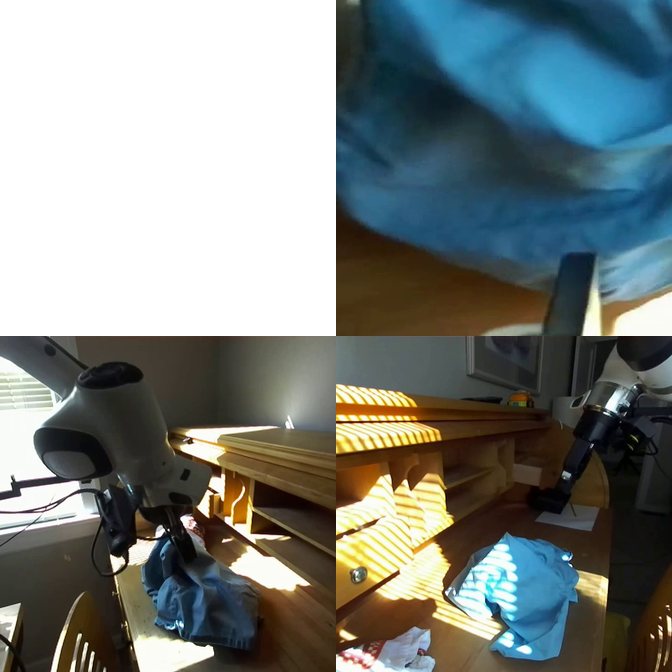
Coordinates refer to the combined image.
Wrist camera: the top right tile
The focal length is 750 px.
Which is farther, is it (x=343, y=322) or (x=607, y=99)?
(x=343, y=322)

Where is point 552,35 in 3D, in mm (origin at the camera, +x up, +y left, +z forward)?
(52, -19, 297)

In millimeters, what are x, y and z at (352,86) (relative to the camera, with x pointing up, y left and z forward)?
(34, 61, 331)

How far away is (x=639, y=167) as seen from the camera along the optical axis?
12.55 inches

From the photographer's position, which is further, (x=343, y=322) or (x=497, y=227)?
(x=343, y=322)

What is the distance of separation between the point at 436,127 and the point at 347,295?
6.93 inches

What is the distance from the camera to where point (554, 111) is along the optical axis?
0.290 m

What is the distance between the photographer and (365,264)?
453mm

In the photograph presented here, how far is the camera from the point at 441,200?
0.359 m

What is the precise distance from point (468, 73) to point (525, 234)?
9.7 cm

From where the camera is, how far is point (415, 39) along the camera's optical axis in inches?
11.51

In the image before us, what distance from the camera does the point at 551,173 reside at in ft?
1.091

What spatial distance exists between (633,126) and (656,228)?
5.6 centimetres

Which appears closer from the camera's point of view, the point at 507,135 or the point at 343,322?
the point at 507,135

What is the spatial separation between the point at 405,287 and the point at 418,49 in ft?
0.696

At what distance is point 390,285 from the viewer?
18.35 inches

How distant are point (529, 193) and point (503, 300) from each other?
15.8 cm

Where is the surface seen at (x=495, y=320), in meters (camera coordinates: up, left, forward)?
(-0.101, 0.005, 0.501)

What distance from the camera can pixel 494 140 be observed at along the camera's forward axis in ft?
1.078

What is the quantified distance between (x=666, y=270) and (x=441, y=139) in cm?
13.8

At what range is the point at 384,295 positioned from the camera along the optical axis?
1.539 ft
